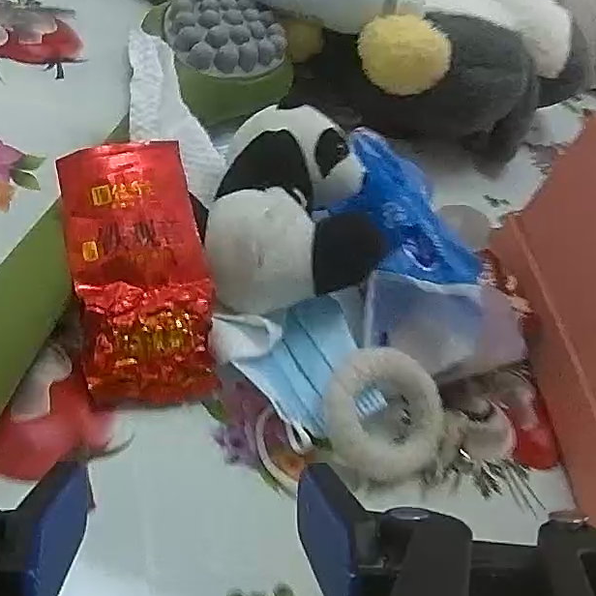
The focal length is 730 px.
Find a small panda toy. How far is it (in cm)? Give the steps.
Position in the image: (289, 159)
Opposite edges: (252, 116), (310, 296)
Apparent span = sqrt((310 - 252)**2 + (296 - 116)**2) = 189 px
Physical span ~ 8.6 cm
Depth = focal length * physical span / apparent span = 730 * 8.6 / 189 = 33.2 cm
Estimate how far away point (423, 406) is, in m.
0.301
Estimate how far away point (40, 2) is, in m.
0.447
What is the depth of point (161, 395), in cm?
28.1
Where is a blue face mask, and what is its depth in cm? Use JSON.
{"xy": [316, 342], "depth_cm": 30.6}
